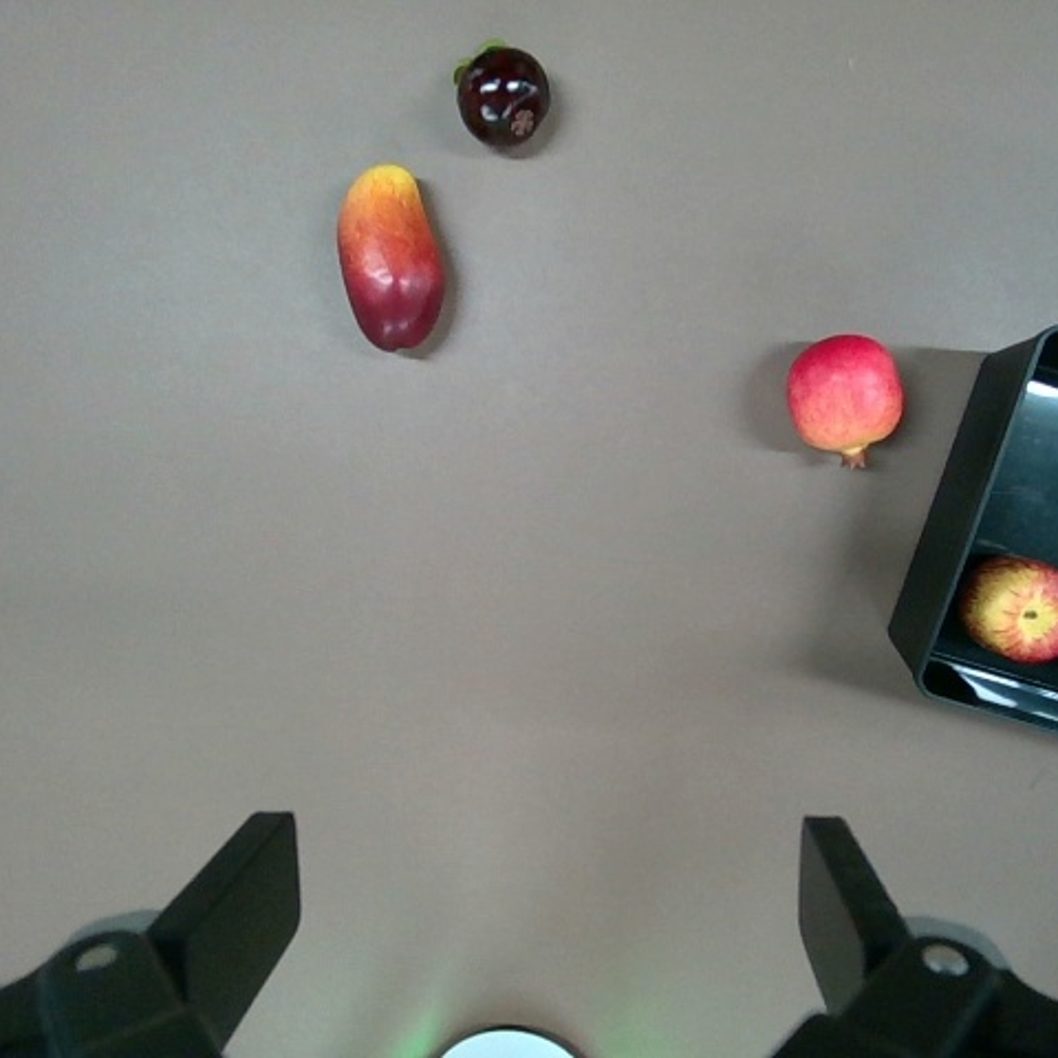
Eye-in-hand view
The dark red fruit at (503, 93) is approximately 6.0 centimeters in width.
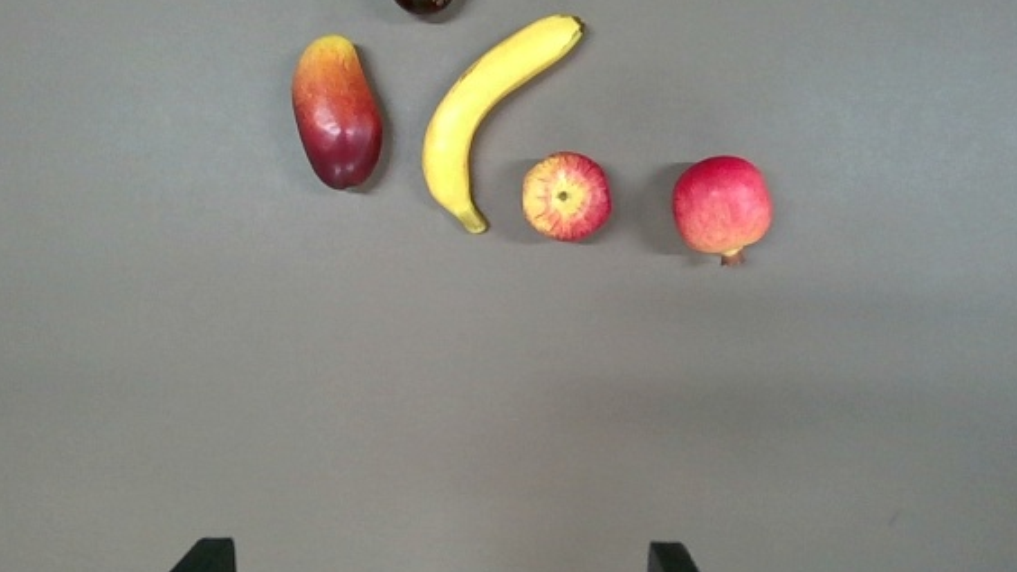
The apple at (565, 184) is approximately 6.8 centimeters in width.
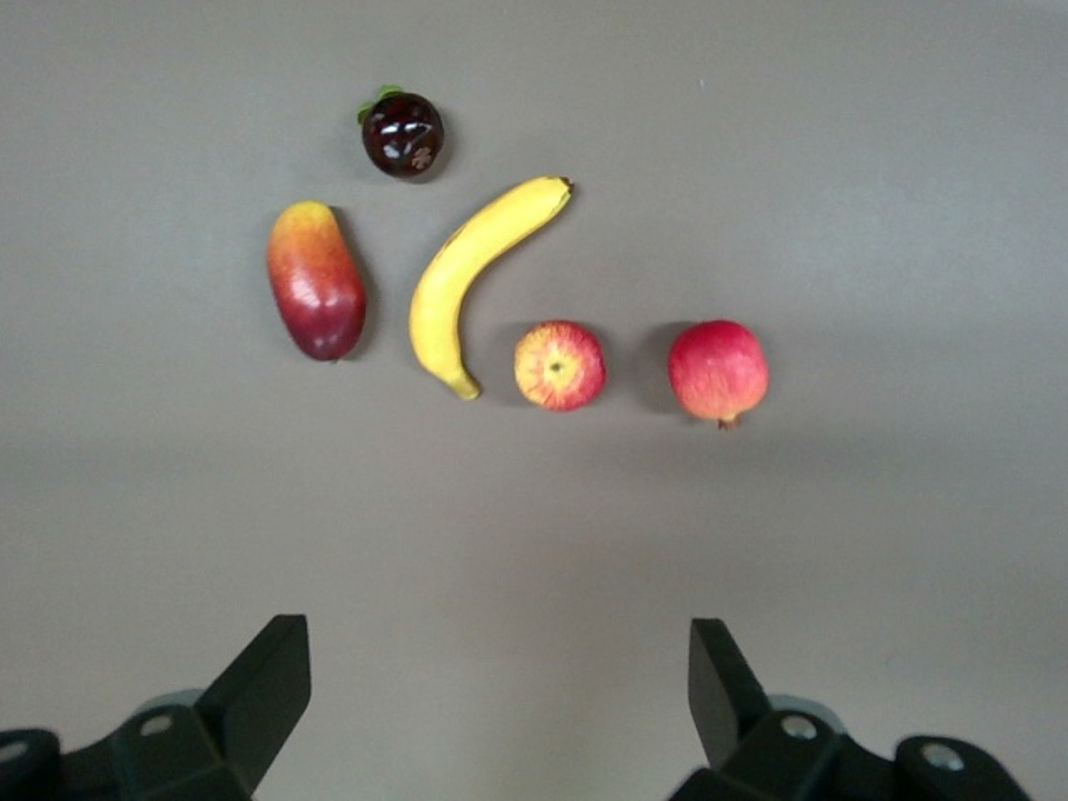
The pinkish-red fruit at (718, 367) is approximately 7.9 centimeters in width.
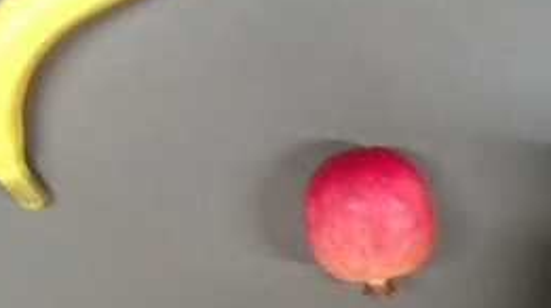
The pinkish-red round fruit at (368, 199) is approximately 7.0 centimeters in width.
